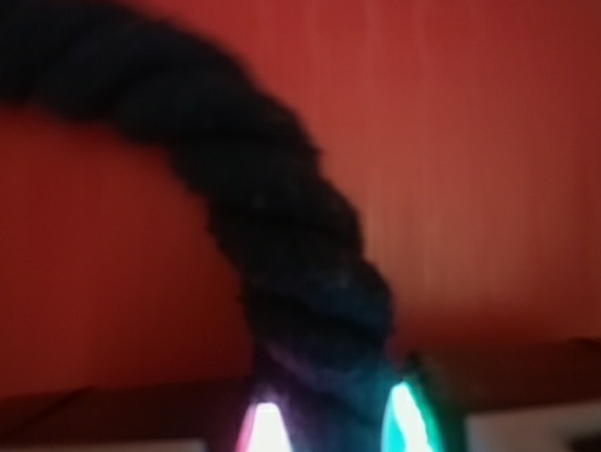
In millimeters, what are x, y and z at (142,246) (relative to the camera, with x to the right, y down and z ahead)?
(-28, 4, 85)

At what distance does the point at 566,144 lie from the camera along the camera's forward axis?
8.7 centimetres

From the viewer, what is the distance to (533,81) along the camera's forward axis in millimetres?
88

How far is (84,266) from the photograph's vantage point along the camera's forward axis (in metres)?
0.085

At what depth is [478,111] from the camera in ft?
0.286

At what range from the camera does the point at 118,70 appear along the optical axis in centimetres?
8.1

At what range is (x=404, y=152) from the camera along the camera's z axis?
8.6 cm

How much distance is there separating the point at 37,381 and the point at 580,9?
0.128 metres

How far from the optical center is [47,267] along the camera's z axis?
85 millimetres

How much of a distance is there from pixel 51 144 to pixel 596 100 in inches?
4.03

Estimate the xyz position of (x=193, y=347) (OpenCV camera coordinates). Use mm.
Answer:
(-19, 22, 86)

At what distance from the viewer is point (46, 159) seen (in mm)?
84

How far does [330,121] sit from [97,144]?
0.135ft

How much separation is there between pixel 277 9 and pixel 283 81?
0.014m

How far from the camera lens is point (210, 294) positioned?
0.086 metres

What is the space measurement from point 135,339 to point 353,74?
6.3 centimetres

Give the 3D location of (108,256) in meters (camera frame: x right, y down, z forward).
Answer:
(-0.034, 0.005, 0.084)
